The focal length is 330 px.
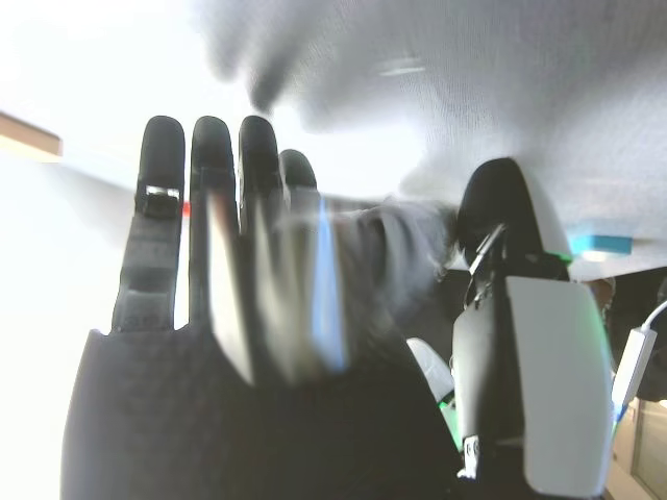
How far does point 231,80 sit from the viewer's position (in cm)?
12.8

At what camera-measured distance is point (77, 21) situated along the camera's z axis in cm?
10.3

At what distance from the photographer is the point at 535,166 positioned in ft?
0.556

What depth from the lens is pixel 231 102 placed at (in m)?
0.144
